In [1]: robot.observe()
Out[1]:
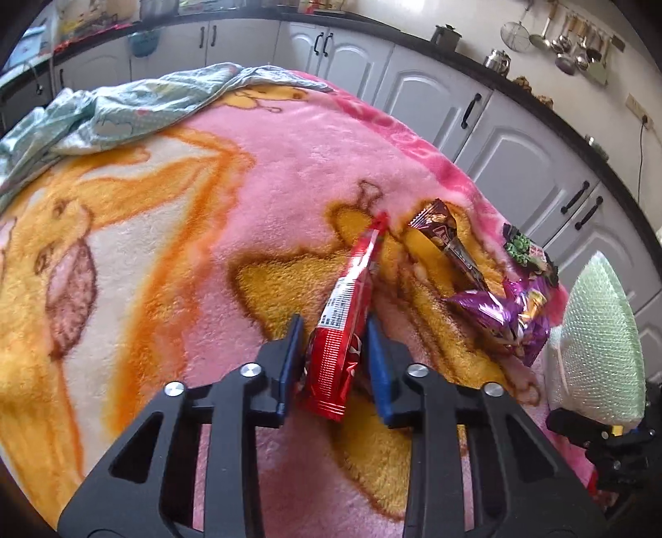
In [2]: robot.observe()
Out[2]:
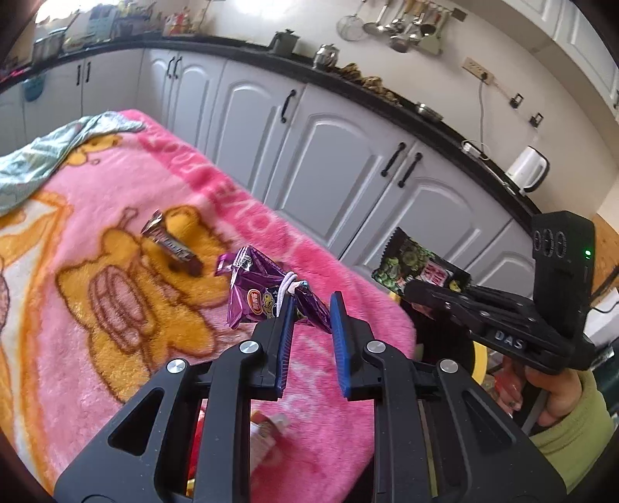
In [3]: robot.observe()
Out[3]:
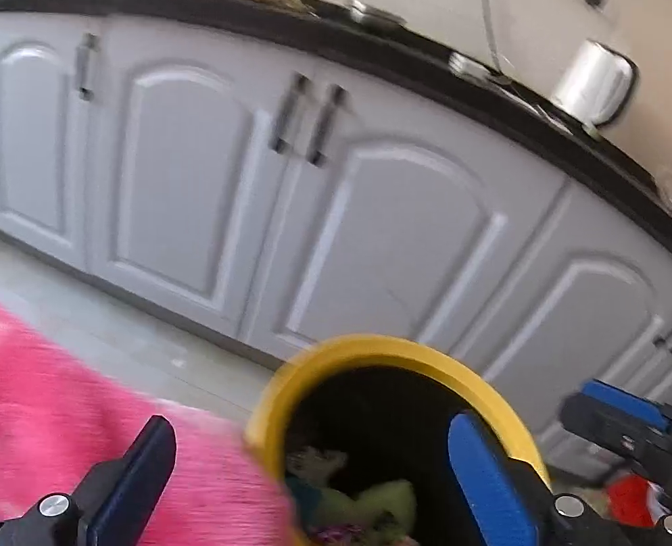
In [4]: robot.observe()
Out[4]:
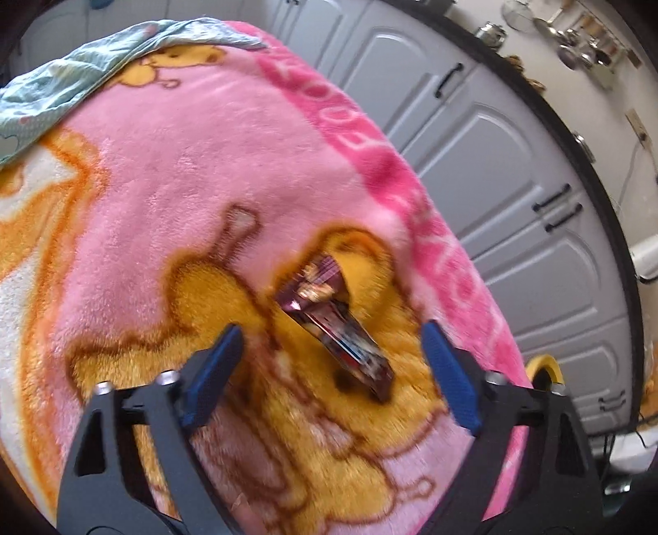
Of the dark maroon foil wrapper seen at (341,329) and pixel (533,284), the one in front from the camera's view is the dark maroon foil wrapper seen at (341,329).
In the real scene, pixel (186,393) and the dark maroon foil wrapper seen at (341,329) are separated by 0.076 m, point to point.
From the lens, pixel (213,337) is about 0.108 m away.
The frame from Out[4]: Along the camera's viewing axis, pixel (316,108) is 0.209 m out.
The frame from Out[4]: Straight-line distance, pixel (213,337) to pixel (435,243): 0.175 m.
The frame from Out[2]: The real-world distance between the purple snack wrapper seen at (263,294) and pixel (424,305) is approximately 0.124 m.
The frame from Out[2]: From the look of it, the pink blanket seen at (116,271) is 0.186 m from the camera.
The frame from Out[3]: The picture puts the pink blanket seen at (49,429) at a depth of 0.164 m.
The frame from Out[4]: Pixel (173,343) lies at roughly 0.098 m from the camera.
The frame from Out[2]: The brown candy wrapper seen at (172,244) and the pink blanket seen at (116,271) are 0.072 m apart.
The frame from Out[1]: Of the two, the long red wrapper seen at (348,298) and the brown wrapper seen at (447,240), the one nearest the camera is the long red wrapper.
